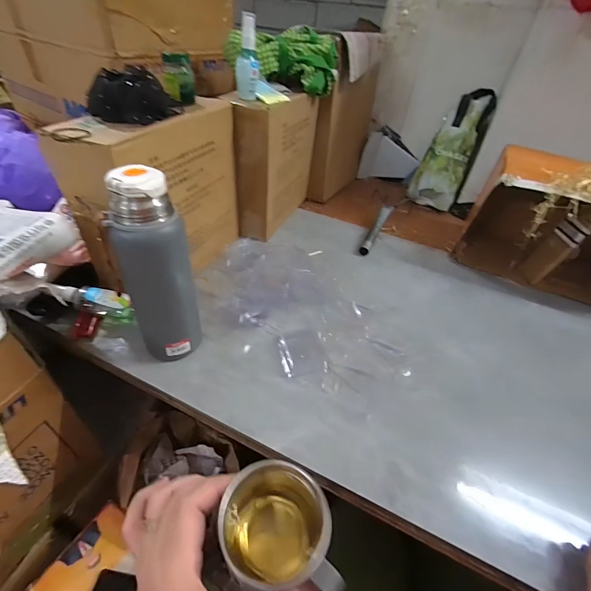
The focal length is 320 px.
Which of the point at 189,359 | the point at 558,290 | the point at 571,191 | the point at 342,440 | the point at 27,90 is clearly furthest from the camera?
the point at 27,90

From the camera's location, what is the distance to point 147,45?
2.026 ft

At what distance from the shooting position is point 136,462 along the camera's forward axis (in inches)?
24.14

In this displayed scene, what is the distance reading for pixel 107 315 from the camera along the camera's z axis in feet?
1.699

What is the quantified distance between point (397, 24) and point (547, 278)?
82.4 cm

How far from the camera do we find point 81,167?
1.303ft

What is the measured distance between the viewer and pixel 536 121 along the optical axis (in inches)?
33.14

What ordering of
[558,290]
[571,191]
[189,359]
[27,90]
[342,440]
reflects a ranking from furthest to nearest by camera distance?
[27,90] → [558,290] → [571,191] → [189,359] → [342,440]

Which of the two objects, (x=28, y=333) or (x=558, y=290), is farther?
(x=558, y=290)

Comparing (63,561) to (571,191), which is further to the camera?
(571,191)

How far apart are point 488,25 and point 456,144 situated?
1.047ft

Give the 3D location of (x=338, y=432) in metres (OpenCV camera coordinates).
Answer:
(0.057, 0.179, 0.415)

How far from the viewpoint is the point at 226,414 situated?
415 mm

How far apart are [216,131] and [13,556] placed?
78.1cm

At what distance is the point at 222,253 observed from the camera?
0.680m

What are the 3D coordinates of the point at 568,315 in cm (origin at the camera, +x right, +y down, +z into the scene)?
(57.6, 4.2, 67.0)

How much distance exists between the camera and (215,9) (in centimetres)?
67.1

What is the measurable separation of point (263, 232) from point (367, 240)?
24.3cm

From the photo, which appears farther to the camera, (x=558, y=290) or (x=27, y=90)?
(x=27, y=90)

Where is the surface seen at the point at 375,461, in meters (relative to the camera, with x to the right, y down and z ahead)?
(0.097, 0.202, 0.387)

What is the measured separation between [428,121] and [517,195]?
0.565 meters

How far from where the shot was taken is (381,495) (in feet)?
1.185

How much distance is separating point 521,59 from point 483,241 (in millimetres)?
515
